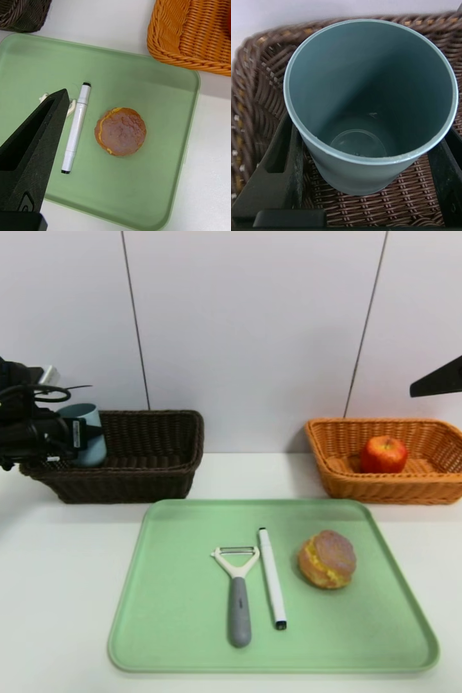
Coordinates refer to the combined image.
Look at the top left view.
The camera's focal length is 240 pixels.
Prompt: The bun at (120, 132) width?
Response: 7.2 cm

Prompt: What distance is there between the green tray at (130, 196) and the white pen at (76, 128)?
Response: 14.0 cm

Prompt: How far is the green tray at (130, 196) from me, looking through this camera?
Response: 37.6 cm

